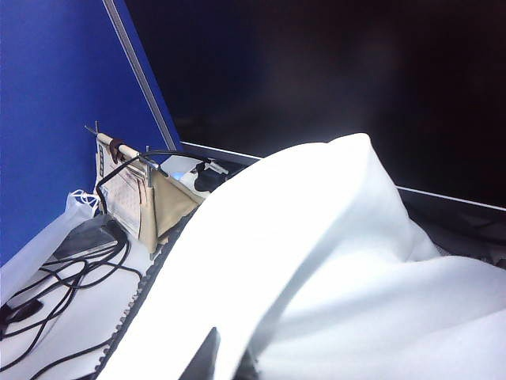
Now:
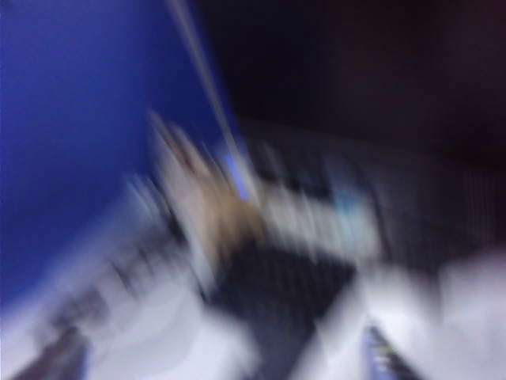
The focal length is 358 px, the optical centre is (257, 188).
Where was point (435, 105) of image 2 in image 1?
[355, 86]
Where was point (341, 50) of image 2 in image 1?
[269, 34]
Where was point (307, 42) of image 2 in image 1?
[237, 26]
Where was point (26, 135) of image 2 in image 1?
out of view
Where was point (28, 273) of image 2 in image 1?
out of view
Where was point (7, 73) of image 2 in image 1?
out of view
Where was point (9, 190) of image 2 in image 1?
out of view
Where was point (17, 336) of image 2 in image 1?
out of view
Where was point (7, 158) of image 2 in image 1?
out of view
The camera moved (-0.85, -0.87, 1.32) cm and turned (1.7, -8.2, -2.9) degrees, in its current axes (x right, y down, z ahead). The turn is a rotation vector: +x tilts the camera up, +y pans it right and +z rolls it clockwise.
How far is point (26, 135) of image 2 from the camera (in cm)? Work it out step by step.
In image 1: out of view, so can't triangulate
Depth: about 51.1 cm
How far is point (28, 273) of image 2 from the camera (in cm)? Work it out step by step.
In image 1: out of view, so can't triangulate
Depth: about 56.5 cm
